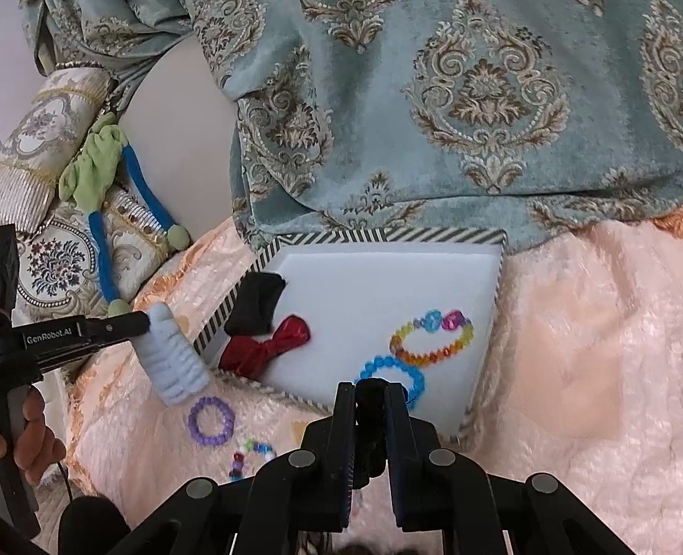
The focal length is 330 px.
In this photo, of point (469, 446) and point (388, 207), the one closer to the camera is point (469, 446).
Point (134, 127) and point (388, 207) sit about 802 millimeters from each other.
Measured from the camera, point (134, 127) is 748 millimeters away.
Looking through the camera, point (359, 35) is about 378 millimeters away.
